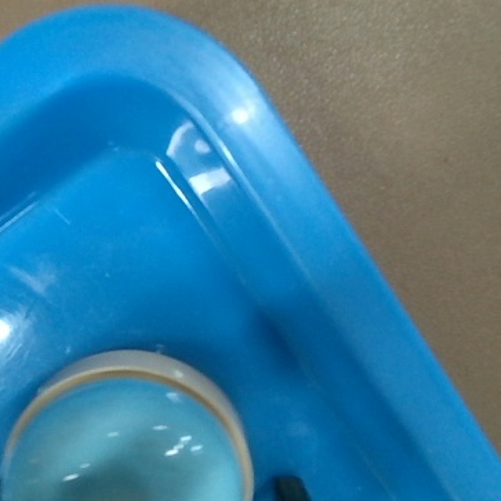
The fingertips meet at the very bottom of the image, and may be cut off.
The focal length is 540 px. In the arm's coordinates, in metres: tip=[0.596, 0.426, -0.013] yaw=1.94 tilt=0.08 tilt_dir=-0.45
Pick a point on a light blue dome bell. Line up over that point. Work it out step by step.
Light blue dome bell: at (126, 485)
Going straight down, the gripper lands at: (144, 496)
Gap right in the picture ~ 0.002 m
Gap up in the picture ~ 0.030 m
Picture right, in the arm's axes = (cos(yaw), sin(yaw)) = (cos(1.94), sin(1.94)) = (-0.361, 0.933)
Picture up, in the arm's axes = (-sin(yaw), cos(yaw)) = (-0.933, -0.361)
Move = gap right * picture right + gap up * picture up = 0.002 * (-0.361, 0.933) + 0.030 * (-0.933, -0.361) = (-0.029, -0.009) m
Target = tip + move = (0.596, 0.426) + (-0.029, -0.009) = (0.567, 0.417) m
Distance to move = sqrt((-0.029)**2 + (-0.009)**2) = 0.030 m
Lined up to begin with (within 0.02 m)? 0.030 >= 0.02, so no
